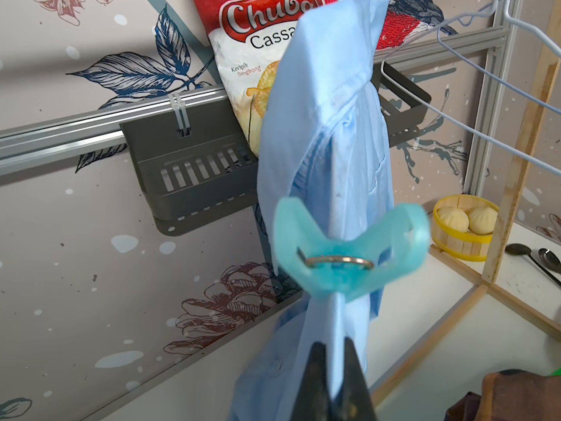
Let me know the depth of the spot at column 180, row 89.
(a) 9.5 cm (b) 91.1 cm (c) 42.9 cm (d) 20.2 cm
c
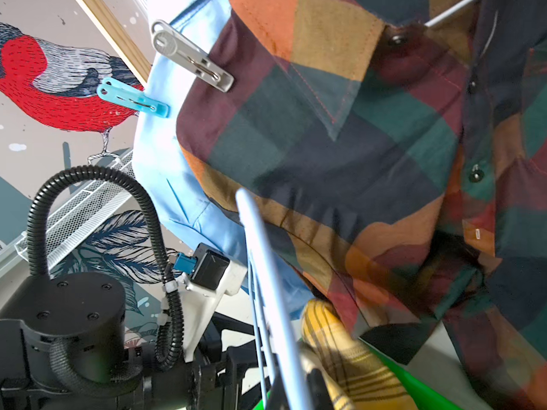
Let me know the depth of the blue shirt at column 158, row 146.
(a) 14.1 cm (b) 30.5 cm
b
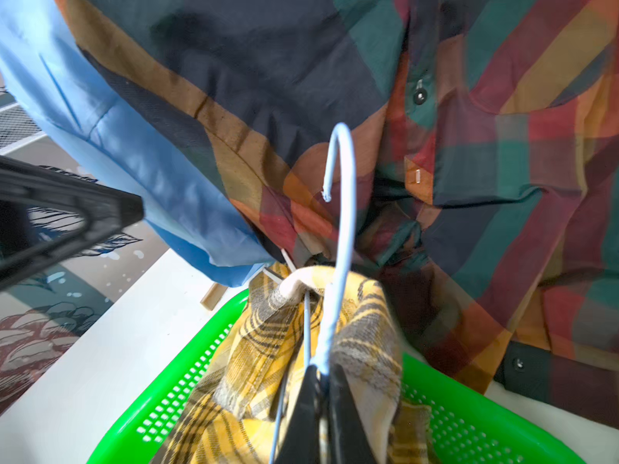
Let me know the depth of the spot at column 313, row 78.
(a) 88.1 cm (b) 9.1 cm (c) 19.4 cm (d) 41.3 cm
c
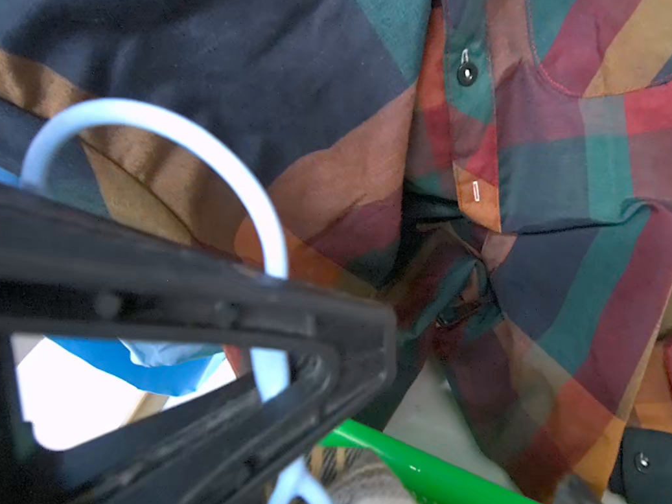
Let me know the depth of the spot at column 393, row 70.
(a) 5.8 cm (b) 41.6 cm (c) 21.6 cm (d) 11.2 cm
c
